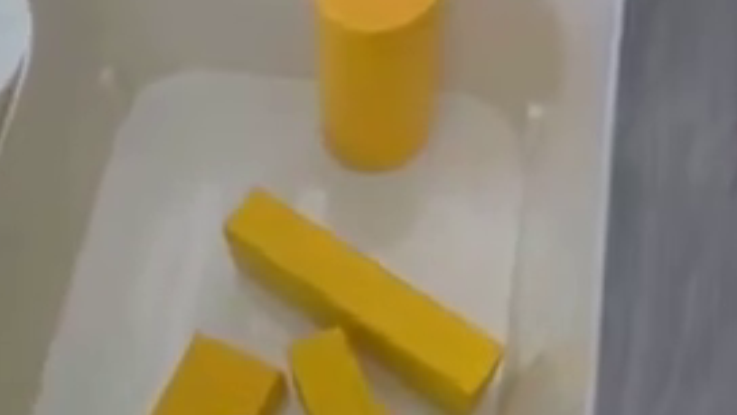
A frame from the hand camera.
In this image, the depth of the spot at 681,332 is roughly 9.7 inches.
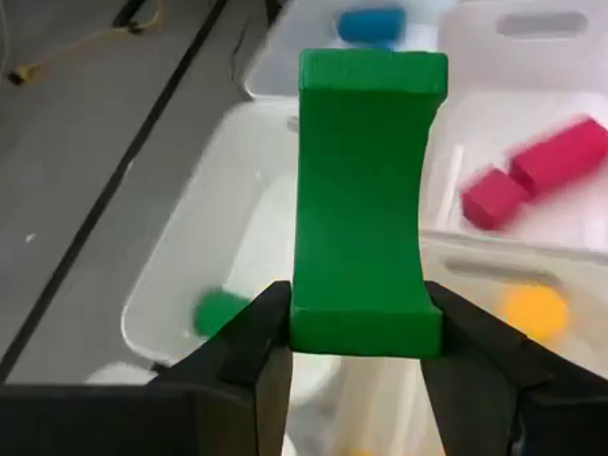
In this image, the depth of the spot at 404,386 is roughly 10.6 inches.
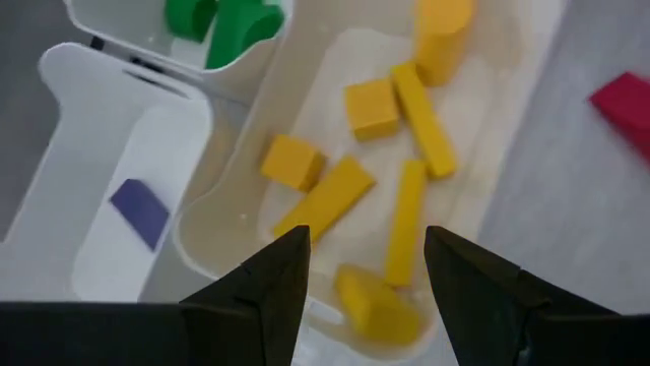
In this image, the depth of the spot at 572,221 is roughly 7.9 inches.
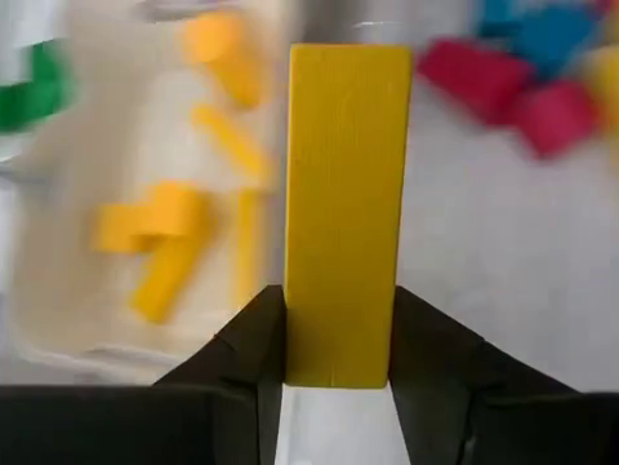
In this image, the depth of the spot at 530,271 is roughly 9.1 inches.
